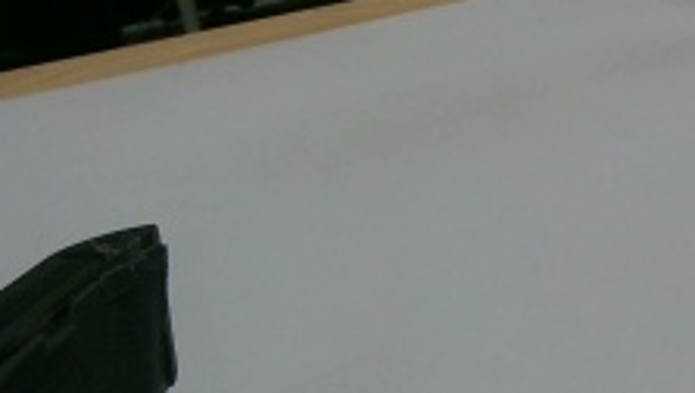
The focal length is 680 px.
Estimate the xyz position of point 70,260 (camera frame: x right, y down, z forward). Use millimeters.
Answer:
(-31, 7, 81)

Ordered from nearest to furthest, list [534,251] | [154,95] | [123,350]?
[123,350] < [534,251] < [154,95]

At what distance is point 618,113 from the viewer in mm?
342

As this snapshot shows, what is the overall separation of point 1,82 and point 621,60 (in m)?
0.401

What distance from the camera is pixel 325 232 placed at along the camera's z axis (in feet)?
0.933

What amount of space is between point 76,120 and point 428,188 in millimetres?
203

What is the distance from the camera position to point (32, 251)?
294 mm

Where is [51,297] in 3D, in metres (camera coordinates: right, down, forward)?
(-0.030, 0.011, 0.073)

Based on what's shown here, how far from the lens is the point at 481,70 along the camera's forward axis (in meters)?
0.399

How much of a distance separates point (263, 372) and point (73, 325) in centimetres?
16.1

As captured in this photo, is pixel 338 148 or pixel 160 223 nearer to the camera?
pixel 160 223

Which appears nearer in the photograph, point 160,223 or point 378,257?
point 378,257

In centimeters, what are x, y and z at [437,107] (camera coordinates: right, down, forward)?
(5.0, -4.8, 36.5)

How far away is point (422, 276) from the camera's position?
256 mm

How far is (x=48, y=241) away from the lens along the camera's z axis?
298mm

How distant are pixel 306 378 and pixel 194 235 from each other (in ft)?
0.314

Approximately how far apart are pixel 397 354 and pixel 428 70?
222 mm

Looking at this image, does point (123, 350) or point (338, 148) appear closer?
point (123, 350)

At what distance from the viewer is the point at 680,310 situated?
0.226 meters

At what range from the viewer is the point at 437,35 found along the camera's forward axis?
44.5 cm

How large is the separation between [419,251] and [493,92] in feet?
0.467

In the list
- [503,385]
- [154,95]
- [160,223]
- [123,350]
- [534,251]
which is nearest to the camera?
[123,350]

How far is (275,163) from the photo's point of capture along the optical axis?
332 mm
